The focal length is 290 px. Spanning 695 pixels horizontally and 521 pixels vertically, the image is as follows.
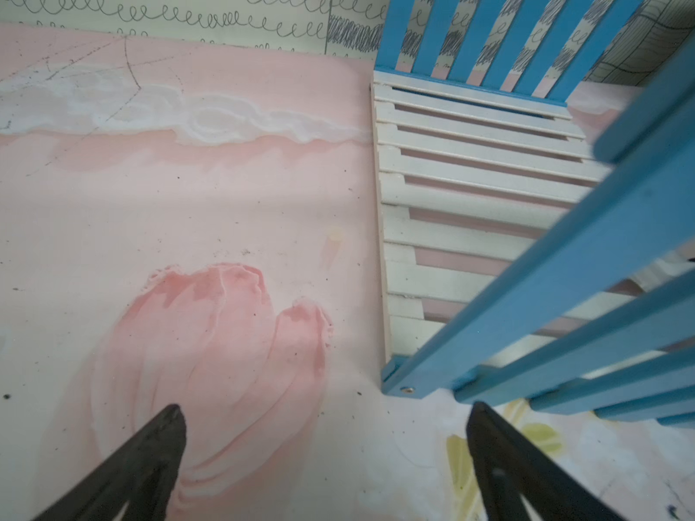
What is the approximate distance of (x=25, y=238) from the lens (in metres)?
0.153

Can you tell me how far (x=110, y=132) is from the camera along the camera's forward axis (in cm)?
20.9

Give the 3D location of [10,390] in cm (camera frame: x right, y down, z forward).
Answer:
(-14.6, 5.3, 11.7)

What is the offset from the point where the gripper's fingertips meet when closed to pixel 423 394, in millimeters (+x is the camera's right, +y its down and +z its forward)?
(42, 9, 42)

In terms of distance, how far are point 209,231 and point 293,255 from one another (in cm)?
5.6

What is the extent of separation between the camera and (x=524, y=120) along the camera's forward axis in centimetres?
29.6

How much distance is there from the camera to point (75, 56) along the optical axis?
25.2 centimetres

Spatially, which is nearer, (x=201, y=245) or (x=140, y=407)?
(x=140, y=407)

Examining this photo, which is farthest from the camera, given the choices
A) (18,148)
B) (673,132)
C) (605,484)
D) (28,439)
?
(18,148)

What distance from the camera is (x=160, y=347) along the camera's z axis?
138 mm

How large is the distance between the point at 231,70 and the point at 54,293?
9.82 inches

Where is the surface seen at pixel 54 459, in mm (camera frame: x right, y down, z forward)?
(-117, 75, 109)

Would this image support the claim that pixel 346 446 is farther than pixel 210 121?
No

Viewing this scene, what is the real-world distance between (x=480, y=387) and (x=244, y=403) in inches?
4.24

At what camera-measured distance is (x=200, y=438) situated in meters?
0.124

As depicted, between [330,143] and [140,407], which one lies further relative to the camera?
[330,143]

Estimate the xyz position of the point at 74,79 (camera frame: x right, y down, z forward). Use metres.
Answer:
(-0.239, -0.149, 0.234)

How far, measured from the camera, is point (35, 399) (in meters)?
0.117

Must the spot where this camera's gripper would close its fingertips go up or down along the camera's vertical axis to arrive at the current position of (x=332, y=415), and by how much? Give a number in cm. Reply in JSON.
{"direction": "down", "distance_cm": 2.0}

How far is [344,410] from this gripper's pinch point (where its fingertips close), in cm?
4.9

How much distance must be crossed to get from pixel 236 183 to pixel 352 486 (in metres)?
0.181

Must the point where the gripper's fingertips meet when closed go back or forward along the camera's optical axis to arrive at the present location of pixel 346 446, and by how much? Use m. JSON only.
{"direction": "forward", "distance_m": 0.037}

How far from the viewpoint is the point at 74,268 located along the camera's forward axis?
0.149 m

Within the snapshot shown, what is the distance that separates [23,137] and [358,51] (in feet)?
1.166

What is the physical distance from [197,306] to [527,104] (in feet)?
1.168

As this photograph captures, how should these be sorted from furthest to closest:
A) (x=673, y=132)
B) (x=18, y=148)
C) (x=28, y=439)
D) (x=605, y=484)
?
(x=18, y=148) > (x=605, y=484) > (x=28, y=439) > (x=673, y=132)

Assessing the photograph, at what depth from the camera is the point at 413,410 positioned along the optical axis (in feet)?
0.480
